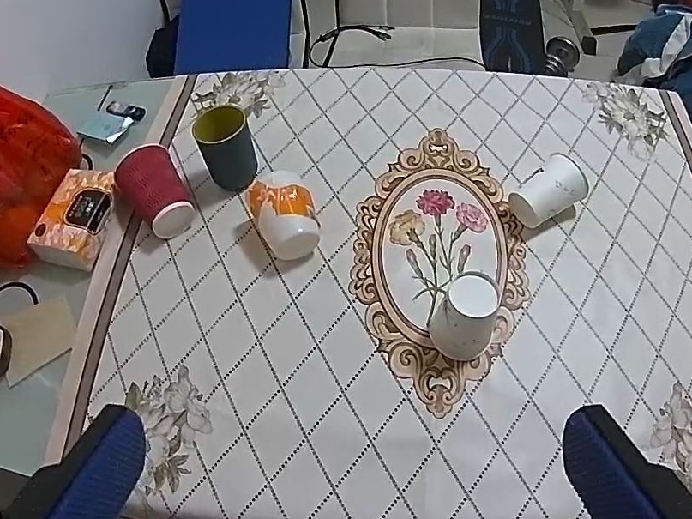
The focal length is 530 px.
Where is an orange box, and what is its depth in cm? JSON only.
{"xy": [74, 219], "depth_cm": 64.0}
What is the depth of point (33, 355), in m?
0.590
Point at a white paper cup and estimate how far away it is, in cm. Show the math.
Pixel: (466, 315)
Edges: (437, 304), (493, 328)
Apparent size = sqrt((493 - 437)^2 + (328 - 304)^2) = 61 px
Actual size ≈ 6.2 cm
Depth = focal length * actual size / apparent size = 530 * 6.2 / 61 = 53.9 cm
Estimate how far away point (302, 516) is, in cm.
47.8
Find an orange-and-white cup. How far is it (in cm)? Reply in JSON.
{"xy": [285, 219], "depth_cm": 60.6}
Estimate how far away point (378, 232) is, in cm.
65.7
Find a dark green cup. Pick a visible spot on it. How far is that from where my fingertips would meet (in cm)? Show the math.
Where the fingertips would meet: pixel (349, 390), depth ≈ 13.1 cm
Dark green cup: pixel (225, 147), depth ≈ 64.1 cm
Forward = object depth - fingertip depth = 64.1 - 13.1 = 51.0 cm
Right of the fingertips ≈ -15.7 cm
Down from the fingertips ≈ -16.9 cm
Straight-line distance = sqrt(forward^2 + right^2 + down^2) = sqrt(51.0^2 + (-15.7)^2 + (-16.9)^2) = 56.0 cm
